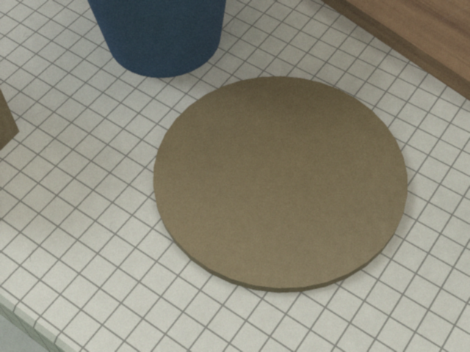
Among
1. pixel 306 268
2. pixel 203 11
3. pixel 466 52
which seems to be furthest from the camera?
pixel 466 52

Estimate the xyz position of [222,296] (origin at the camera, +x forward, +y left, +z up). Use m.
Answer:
(0.243, 0.004, -0.042)

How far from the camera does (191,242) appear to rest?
0.251 meters

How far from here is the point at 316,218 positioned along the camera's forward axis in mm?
255

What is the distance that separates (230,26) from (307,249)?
4.73 inches

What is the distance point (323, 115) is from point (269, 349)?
0.100m

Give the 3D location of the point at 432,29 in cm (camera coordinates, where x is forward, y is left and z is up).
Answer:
(30.1, -8.6, 6.3)

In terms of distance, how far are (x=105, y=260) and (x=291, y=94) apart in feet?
0.336

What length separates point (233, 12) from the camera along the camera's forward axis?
32.2cm

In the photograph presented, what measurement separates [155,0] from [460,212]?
0.138 meters

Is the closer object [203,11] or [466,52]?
[203,11]

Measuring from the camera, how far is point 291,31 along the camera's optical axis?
31.4 centimetres

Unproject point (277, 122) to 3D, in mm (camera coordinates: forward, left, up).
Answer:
(280, -17, 21)

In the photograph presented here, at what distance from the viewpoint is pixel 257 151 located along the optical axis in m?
0.273

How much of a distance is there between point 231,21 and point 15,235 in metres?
0.137

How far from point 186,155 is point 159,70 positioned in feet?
0.148

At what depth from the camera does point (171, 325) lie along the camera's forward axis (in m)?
0.237

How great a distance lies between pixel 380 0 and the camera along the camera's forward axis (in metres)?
0.311

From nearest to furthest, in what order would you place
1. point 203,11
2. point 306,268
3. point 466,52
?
point 306,268, point 203,11, point 466,52

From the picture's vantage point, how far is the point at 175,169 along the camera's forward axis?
0.881 ft

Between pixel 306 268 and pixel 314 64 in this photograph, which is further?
pixel 314 64

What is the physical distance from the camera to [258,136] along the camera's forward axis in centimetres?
27.7
